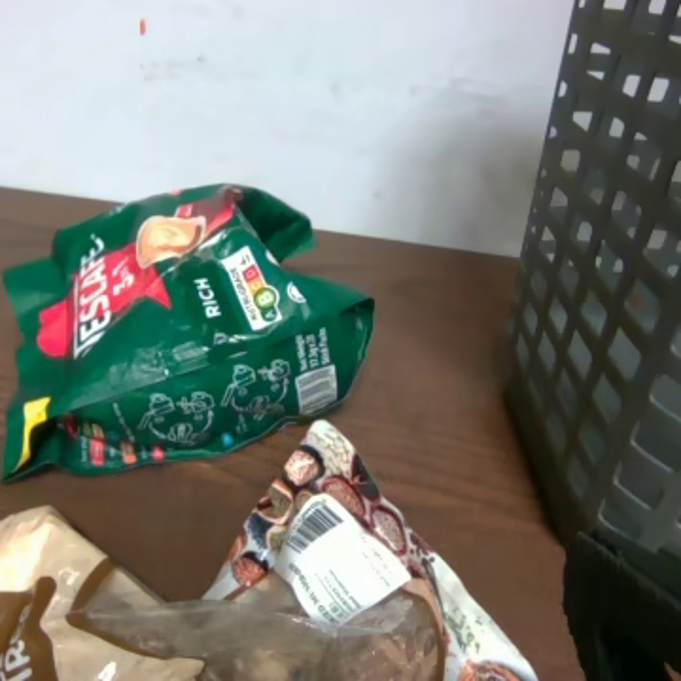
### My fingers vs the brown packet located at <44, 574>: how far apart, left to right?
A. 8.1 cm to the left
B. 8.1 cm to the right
A. 8.1 cm to the left

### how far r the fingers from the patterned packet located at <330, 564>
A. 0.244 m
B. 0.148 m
B. 0.148 m

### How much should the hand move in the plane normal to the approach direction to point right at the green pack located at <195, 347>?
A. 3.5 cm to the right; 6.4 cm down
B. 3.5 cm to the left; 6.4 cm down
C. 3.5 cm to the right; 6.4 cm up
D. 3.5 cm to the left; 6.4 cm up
B. 3.5 cm to the left; 6.4 cm down

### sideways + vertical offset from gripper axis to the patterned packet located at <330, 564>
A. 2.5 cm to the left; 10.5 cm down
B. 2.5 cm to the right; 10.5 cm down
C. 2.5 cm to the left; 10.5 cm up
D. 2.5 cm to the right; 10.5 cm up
B. 2.5 cm to the right; 10.5 cm down

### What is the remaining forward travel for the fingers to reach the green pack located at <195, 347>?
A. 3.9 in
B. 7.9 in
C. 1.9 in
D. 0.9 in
B. 7.9 in

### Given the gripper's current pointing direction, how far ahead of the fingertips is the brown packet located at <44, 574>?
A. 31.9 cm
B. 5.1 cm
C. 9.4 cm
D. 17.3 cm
C. 9.4 cm

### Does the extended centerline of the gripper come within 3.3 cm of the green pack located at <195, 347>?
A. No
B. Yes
A. No

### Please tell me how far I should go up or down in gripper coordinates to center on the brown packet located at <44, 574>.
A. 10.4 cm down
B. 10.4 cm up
A. 10.4 cm down

